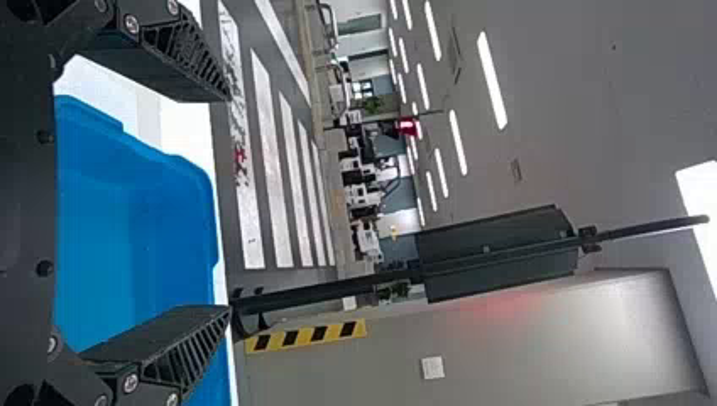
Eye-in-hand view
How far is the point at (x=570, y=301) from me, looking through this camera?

approximately 2256 millimeters

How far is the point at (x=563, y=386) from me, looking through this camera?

approximately 2181 millimeters

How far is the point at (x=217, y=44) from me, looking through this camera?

approximately 2828 millimeters

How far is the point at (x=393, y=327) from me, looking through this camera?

approximately 2334 millimeters

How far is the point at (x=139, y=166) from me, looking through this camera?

approximately 388 millimeters

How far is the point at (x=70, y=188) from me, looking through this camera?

approximately 356 millimeters

